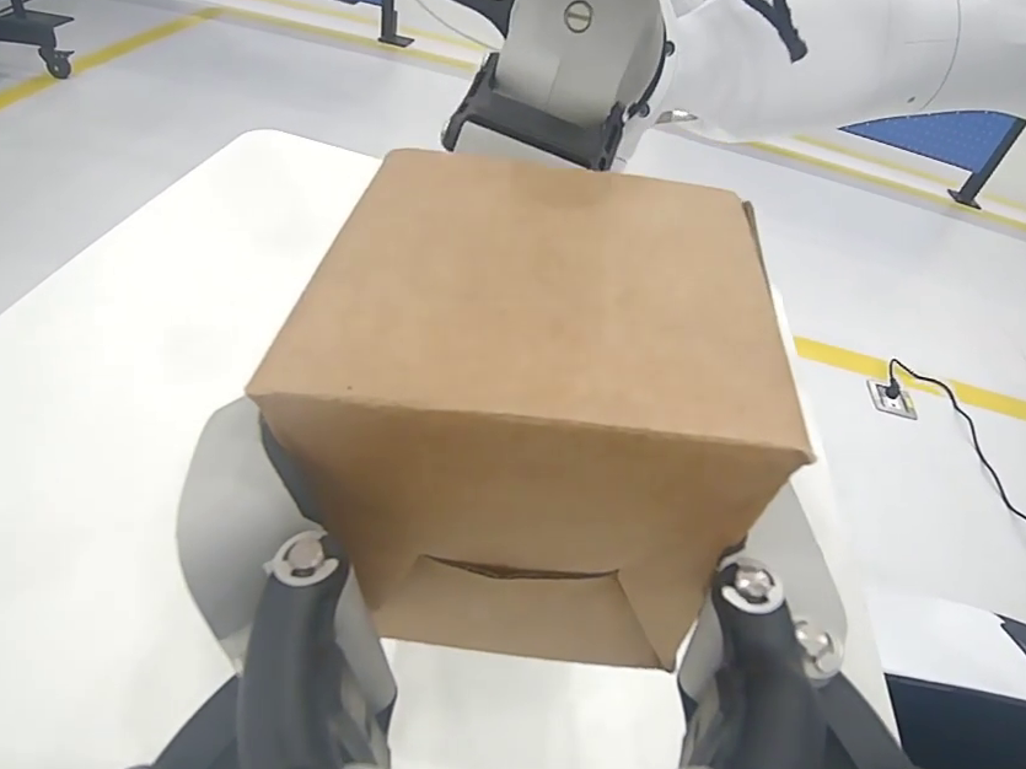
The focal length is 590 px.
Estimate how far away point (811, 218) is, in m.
2.294
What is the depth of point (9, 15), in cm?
186.7
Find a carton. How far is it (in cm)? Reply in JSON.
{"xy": [531, 355], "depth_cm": 8.9}
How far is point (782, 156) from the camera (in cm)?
269.3
